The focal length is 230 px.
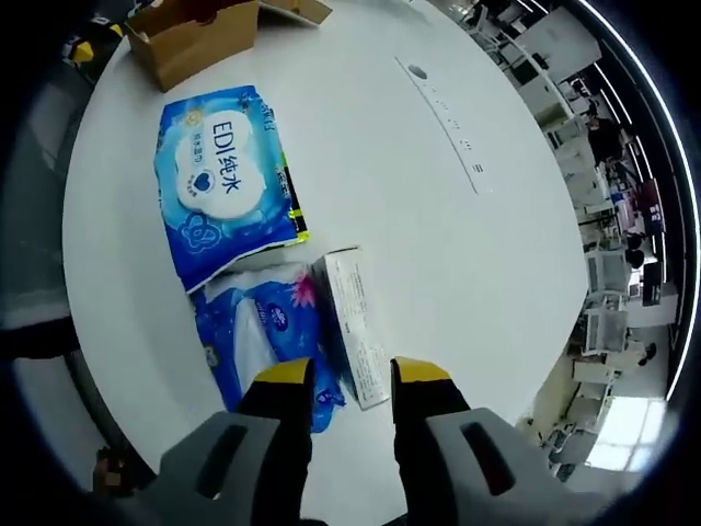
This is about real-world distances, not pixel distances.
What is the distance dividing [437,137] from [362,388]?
1.063 feet

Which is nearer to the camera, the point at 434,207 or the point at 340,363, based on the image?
the point at 340,363

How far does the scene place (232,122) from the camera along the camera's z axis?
0.160 metres

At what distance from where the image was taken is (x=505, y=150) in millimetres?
354

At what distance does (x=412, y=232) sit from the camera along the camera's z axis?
24.6 cm

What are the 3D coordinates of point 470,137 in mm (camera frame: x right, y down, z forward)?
(201, -207, 315)

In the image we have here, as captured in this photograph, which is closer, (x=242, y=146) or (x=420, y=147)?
(x=242, y=146)

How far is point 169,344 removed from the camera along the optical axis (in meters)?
0.152

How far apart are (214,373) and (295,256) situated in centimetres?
12.1

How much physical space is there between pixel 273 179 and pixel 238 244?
0.191 feet

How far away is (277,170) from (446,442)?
19.3 cm

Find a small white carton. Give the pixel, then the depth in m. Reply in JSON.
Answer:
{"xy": [357, 324], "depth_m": 0.150}

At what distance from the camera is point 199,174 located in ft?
0.480

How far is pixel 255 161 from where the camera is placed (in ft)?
0.536

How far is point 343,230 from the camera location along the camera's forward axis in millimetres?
221

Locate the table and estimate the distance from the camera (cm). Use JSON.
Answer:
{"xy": [417, 242], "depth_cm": 24.7}

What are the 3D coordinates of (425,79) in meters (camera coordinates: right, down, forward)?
(0.133, -0.324, 0.308)

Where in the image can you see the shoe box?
[197, 34]

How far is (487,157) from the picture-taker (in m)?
0.324

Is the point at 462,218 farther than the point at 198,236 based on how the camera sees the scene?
Yes

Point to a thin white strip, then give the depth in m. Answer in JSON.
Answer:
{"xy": [448, 122], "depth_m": 0.302}
